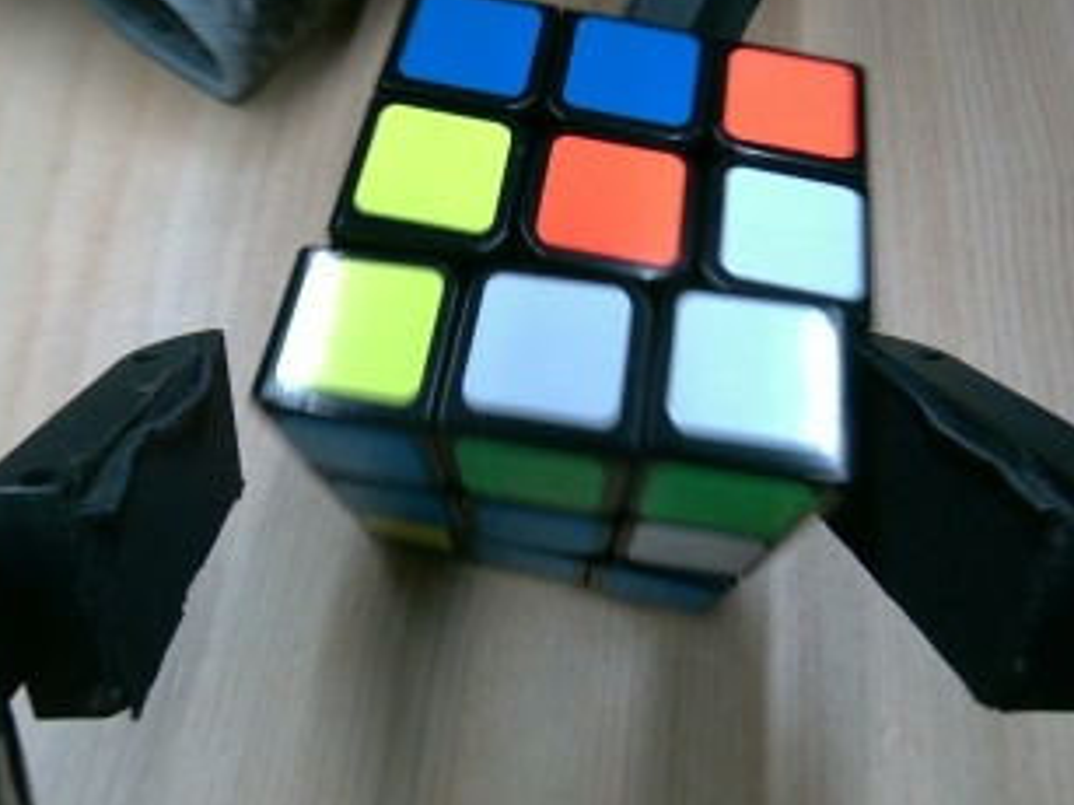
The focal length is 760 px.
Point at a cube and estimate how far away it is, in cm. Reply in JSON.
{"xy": [571, 323], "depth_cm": 6.9}
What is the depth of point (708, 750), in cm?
11.0
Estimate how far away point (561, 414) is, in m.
0.066
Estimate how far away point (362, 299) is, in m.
0.070
